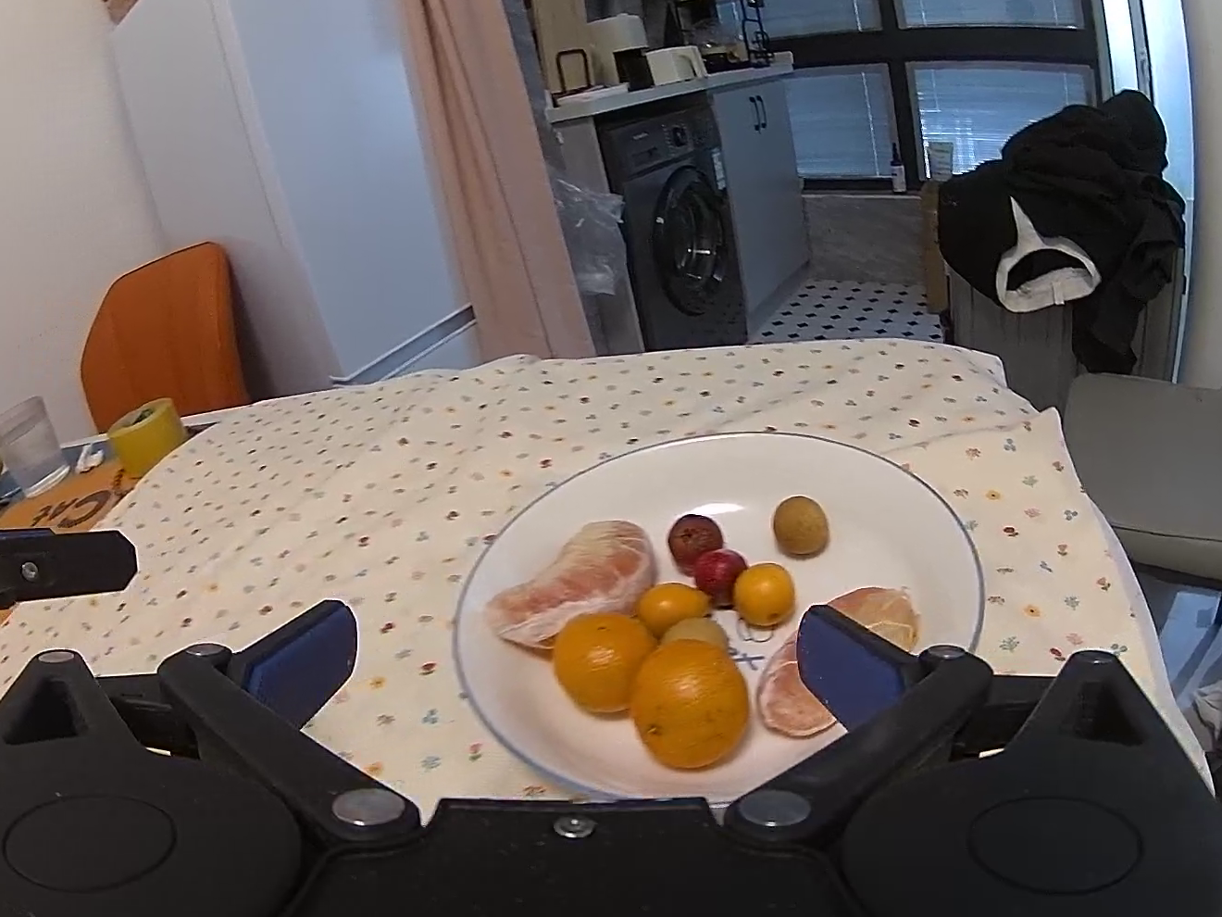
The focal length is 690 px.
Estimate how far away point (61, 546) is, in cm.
15.8
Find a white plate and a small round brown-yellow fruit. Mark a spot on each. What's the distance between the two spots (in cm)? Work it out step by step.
White plate: pixel (895, 535), depth: about 27.0 cm
Small round brown-yellow fruit: pixel (803, 532), depth: about 29.0 cm
Difference in the image plane: about 3.7 cm
Depth difference = 29.0 - 27.0 = 2.0 cm
Total distance = sqrt(difference in the image plane^2 + depth difference^2) = sqrt(3.7^2 + 2.0^2) = 4.2 cm
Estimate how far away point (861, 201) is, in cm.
241.4
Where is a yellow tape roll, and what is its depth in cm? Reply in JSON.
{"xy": [149, 431], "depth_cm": 58.3}
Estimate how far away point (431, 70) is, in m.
1.12
